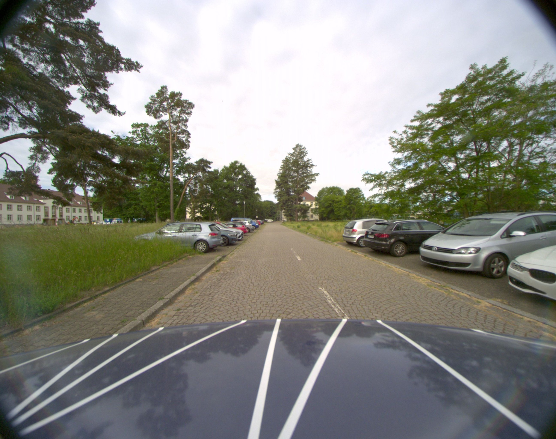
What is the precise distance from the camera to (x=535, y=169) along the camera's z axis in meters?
9.31

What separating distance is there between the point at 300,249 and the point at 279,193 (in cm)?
6383

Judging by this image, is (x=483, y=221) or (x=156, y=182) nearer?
(x=483, y=221)

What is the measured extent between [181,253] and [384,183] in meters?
13.6

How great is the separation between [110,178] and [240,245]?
7.35 m

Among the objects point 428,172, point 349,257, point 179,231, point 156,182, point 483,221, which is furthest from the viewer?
point 156,182

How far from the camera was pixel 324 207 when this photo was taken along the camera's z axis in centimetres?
7798

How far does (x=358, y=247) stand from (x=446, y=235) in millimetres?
4216

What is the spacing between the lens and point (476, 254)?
192 inches

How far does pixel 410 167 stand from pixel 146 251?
1500 cm

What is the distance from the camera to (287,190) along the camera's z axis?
73.0 meters

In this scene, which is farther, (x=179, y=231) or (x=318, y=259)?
(x=179, y=231)

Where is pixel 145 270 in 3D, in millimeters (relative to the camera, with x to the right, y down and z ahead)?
(-3731, 1351, 5434)

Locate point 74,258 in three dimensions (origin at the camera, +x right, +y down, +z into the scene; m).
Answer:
(-4.36, 0.79, 4.16)

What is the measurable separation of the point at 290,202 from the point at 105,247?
71.9 m

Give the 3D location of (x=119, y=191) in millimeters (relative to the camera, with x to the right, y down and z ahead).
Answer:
(-9038, -1729, 11062)

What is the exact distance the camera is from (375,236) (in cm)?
795

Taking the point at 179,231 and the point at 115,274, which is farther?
the point at 179,231

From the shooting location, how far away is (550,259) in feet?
11.6

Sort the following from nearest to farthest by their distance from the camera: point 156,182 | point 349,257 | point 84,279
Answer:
point 84,279, point 349,257, point 156,182

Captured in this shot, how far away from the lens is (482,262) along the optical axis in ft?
15.4

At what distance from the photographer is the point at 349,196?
61.4 meters

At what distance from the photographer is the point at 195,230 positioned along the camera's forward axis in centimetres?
914
